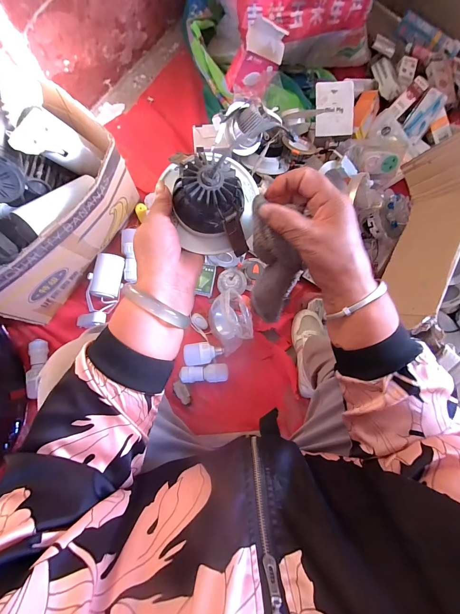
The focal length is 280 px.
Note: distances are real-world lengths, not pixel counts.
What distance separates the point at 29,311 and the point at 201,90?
2.762ft

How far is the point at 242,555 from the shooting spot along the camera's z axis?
18.3cm

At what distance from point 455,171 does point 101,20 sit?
3.053 ft

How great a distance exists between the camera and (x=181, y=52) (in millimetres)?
938

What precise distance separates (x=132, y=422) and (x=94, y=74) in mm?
970

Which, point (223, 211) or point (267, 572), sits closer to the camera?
point (267, 572)

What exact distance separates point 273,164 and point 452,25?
0.91 metres

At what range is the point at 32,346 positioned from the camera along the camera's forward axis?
0.73 meters

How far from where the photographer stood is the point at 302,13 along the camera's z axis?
0.71 metres

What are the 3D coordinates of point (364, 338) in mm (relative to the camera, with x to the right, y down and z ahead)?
(127, 30, 266)

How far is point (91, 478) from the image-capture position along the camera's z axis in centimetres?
23.5

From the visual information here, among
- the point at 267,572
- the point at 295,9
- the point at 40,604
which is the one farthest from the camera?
the point at 295,9

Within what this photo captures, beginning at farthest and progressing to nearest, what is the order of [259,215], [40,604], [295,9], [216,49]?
[216,49], [295,9], [259,215], [40,604]

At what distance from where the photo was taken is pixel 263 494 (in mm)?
231

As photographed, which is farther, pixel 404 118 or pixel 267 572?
pixel 404 118

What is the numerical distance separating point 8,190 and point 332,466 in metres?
0.66

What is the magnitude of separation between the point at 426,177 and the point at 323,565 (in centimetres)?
76.7

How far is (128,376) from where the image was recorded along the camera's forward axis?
0.850 ft

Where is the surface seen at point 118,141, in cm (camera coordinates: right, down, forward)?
(-34.7, -51.3, 87.1)

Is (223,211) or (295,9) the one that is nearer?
(223,211)

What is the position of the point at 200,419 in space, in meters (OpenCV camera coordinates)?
(-0.080, 0.307, 0.768)

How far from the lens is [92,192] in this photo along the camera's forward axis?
22.16 inches

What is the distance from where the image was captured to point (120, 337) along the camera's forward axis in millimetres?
261
